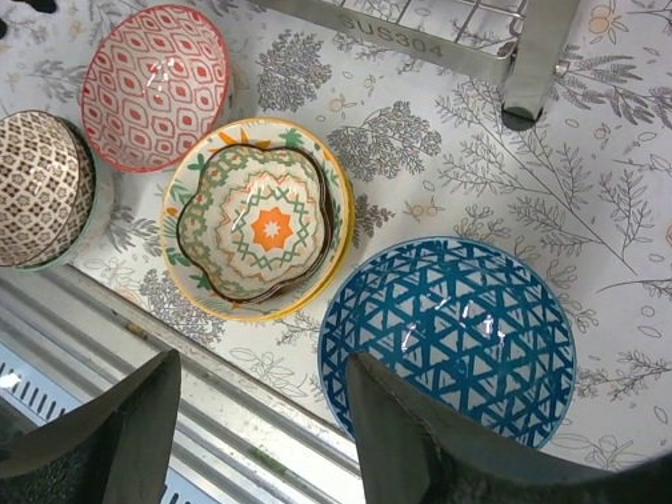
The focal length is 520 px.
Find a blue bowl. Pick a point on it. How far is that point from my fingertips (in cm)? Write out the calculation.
Where the fingertips would meet: at (262, 348), depth ≈ 14.9 cm
Blue bowl: at (451, 311), depth ≈ 28.7 cm
Forward = object depth - fingertip depth = 28.7 - 14.9 = 13.8 cm
Right of the fingertips ≈ 10.3 cm
Down from the fingertips ≈ -0.3 cm
Distance = sqrt(forward^2 + right^2 + down^2) = sqrt(13.8^2 + 10.3^2 + (-0.3)^2) = 17.2 cm
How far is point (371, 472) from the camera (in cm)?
11.9
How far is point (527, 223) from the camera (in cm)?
31.6
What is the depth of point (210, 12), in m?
0.409
